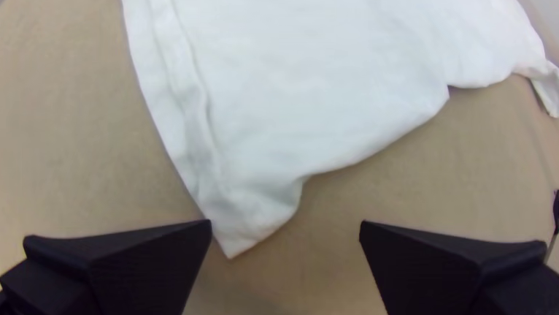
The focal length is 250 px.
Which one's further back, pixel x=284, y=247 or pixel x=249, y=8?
Pixel x=249, y=8
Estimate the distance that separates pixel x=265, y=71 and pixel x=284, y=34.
About 3.3 centimeters
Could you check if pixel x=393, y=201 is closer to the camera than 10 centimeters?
No
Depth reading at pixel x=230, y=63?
About 14.8 centimeters
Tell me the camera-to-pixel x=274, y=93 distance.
About 14.8 centimeters
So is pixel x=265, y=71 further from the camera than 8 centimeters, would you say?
Yes
